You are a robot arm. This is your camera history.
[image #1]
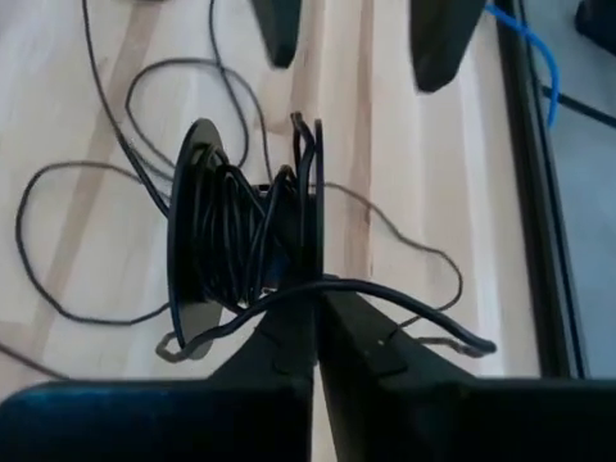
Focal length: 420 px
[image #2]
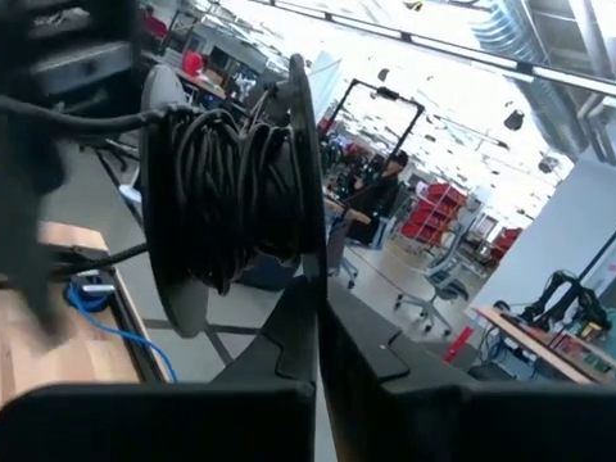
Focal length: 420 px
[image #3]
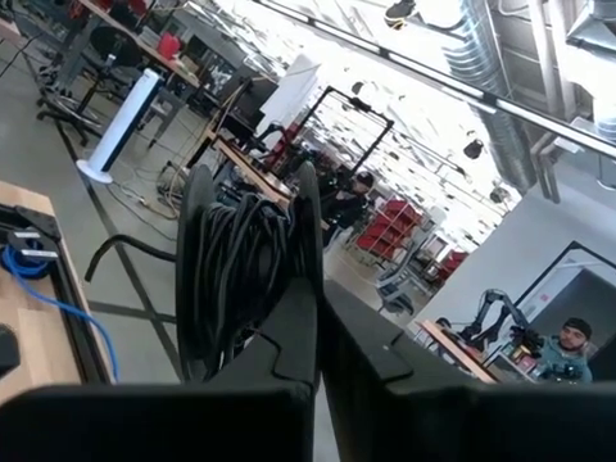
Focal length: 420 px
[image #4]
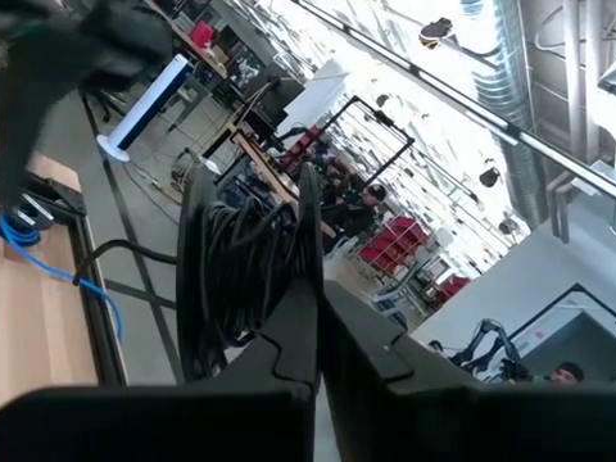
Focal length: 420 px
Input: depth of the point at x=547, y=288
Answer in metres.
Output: 4.26
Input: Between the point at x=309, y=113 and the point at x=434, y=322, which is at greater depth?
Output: point at x=434, y=322
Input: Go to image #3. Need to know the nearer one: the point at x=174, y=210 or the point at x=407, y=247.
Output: point at x=174, y=210
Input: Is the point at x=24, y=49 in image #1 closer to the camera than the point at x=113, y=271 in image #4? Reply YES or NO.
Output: YES.
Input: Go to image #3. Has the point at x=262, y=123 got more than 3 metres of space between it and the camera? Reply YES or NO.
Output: YES.
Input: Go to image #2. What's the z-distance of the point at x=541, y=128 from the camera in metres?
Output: 4.68
